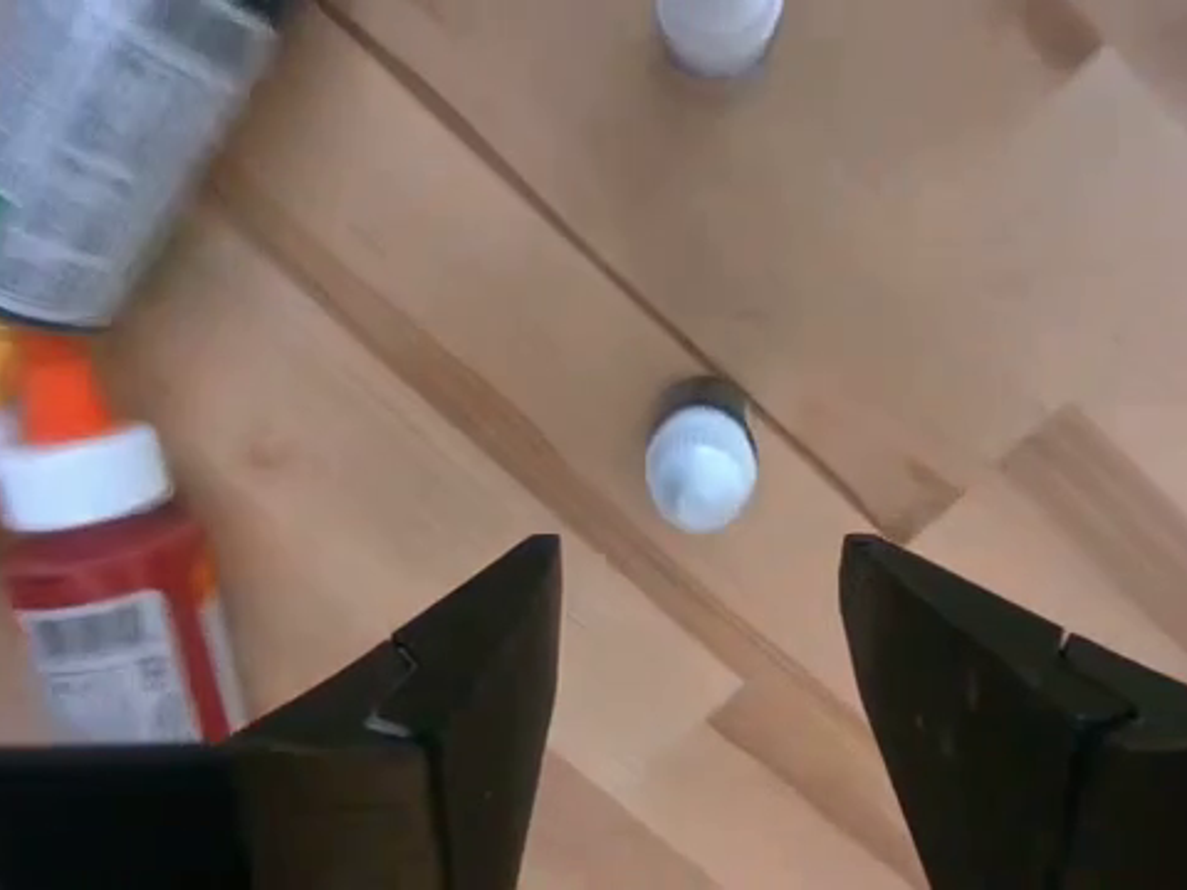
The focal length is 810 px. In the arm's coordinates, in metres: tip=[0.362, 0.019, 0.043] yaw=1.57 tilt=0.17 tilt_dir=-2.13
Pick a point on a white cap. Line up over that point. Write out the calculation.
White cap: pixel (82, 483)
Going straight down, the gripper lands at: (731, 512)
Error right in the image ≈ -0.118 m
Error up in the image ≈ 0.001 m
Image right, in the arm's axes = (cos(yaw), sin(yaw)) = (cos(1.57), sin(1.57)) = (0.001, 1.000)
Image up, in the arm's axes = (-sin(yaw), cos(yaw)) = (-1.000, 0.001)
Move = error right * image right + error up * image up = -0.118 * (0.001, 1.000) + 0.001 * (-1.000, 0.001) = (-0.001, -0.118) m
Goal = tip + move = (0.362, 0.019) + (-0.001, -0.118) = (0.361, -0.099) m
Distance to move = sqrt((-0.001)^2 + (-0.118)^2) = 0.118 m
Lined up to begin with (within 0.02 m)? 0.118 >= 0.02, so no
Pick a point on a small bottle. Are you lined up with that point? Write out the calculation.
Small bottle: pixel (110, 572)
Going straight down, the gripper lands at: (731, 512)
Error right in the image ≈ -0.113 m
Error up in the image ≈ -0.015 m
Image right, in the arm's axes = (cos(yaw), sin(yaw)) = (cos(1.57), sin(1.57)) = (0.001, 1.000)
Image up, in the arm's axes = (-sin(yaw), cos(yaw)) = (-1.000, 0.001)
Move = error right * image right + error up * image up = -0.113 * (0.001, 1.000) + (-0.015) * (-1.000, 0.001) = (0.015, -0.113) m
Goal = tip + move = (0.362, 0.019) + (0.015, -0.113) = (0.377, -0.094) m
Distance to move = sqrt(0.015^2 + (-0.113)^2) = 0.114 m
Lined up (within 0.02 m)? 0.114 >= 0.02, so no
